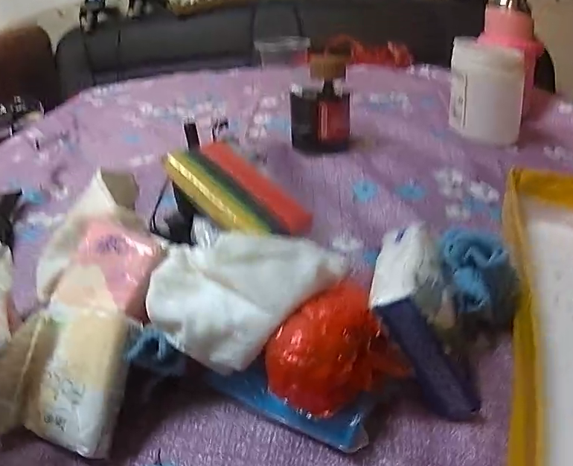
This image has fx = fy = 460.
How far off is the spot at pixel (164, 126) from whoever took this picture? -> roughly 57.2 cm
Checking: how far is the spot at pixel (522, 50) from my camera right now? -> roughly 50.3 cm
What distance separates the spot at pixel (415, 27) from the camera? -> roughly 145.4 cm
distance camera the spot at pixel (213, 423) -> roughly 19.4 cm
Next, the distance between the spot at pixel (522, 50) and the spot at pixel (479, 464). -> roughly 52.6 cm
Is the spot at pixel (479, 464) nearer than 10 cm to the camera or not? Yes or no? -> no
